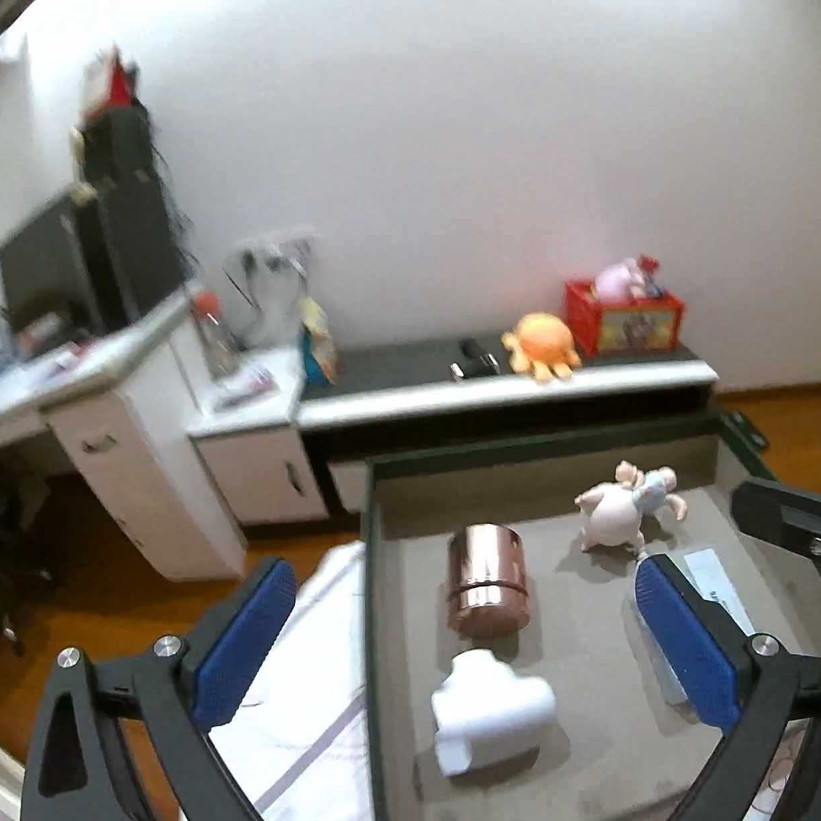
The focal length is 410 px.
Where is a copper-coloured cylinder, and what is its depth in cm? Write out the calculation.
Position in the image: (486, 578)
Edges: (447, 581), (527, 581)
Size in the image = 527 - 447 = 80 px
Physical size ≈ 4.3 cm
Distance from the camera = focal length × physical size / size in the image = 410 × 4.3 / 80 = 22.0 cm
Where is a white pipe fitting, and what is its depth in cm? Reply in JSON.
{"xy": [492, 718], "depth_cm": 14.1}
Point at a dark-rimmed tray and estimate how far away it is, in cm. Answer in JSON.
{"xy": [369, 534], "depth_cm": 22.4}
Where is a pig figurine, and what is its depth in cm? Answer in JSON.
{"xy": [626, 511], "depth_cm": 23.5}
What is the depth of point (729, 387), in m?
1.57
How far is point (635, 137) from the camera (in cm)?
90.9
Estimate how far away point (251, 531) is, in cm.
115.7
